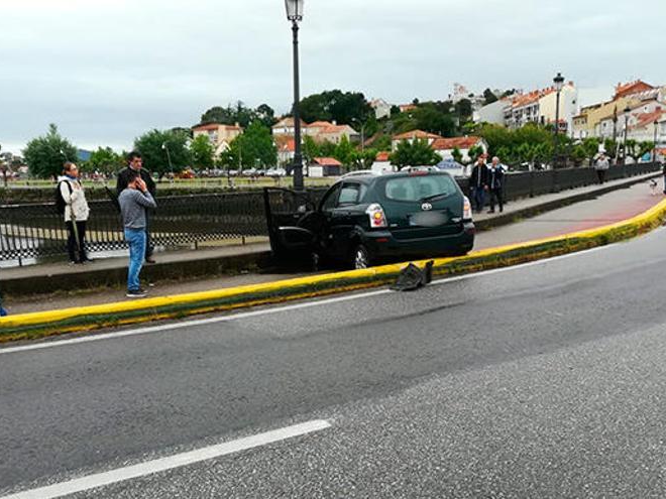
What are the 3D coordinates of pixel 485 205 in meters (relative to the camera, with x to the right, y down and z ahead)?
(4.69, -1.36, 17.42)

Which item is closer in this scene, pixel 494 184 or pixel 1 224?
pixel 1 224

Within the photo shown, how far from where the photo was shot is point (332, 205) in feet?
29.7

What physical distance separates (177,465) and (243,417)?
681mm

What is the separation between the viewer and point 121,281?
8440mm

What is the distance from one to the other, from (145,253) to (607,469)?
730 centimetres

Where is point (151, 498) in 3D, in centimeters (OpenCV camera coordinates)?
(-94, 129, 286)

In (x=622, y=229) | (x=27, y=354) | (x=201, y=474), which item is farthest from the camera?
(x=622, y=229)

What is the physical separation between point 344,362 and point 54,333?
327 centimetres

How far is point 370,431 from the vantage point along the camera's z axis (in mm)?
3547

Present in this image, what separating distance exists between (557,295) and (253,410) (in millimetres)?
4715

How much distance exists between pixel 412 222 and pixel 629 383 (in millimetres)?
4390

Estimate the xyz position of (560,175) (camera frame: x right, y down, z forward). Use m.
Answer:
(9.95, -3.23, 24.96)

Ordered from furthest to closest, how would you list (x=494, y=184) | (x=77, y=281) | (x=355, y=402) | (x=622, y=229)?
1. (x=494, y=184)
2. (x=622, y=229)
3. (x=77, y=281)
4. (x=355, y=402)

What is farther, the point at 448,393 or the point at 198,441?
the point at 448,393

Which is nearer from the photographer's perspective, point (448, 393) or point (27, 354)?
point (448, 393)

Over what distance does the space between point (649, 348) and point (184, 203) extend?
310 inches

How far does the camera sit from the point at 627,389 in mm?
4155

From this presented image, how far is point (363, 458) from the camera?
10.6ft

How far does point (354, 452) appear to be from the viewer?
329cm

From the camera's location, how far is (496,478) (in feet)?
9.87

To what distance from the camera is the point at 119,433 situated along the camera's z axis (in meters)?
3.60

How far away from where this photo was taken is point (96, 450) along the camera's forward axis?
3.39 meters
